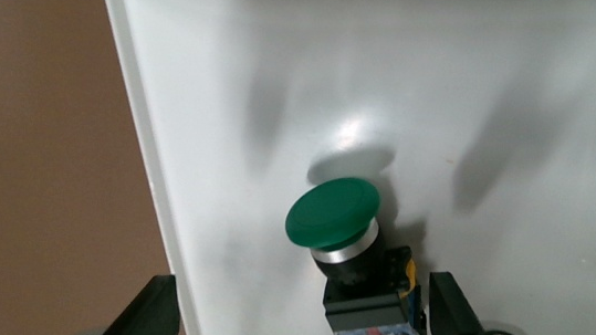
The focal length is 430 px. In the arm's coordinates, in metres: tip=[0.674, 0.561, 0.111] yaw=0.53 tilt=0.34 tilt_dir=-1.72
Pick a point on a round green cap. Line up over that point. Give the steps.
Round green cap: at (335, 212)
Spot straight below the gripper: (310, 263)
Error right in the picture ≈ 0.009 m
Error up in the picture ≈ 0.023 m
Picture right, in the arm's axes = (cos(yaw), sin(yaw)) = (cos(0.53), sin(0.53)) = (0.863, 0.506)
Picture up, in the arm's axes = (-sin(yaw), cos(yaw)) = (-0.506, 0.863)
Move = error right × picture right + error up × picture up = 0.009 × (0.863, 0.506) + 0.023 × (-0.506, 0.863) = (-0.004, 0.024) m
Goal = tip + move = (0.674, 0.561) + (-0.004, 0.024) = (0.670, 0.585) m
Distance to move = √((-0.004)² + 0.024²) = 0.024 m
Lined up already (within 0.02 m)? 0.024 ≥ 0.02, so no
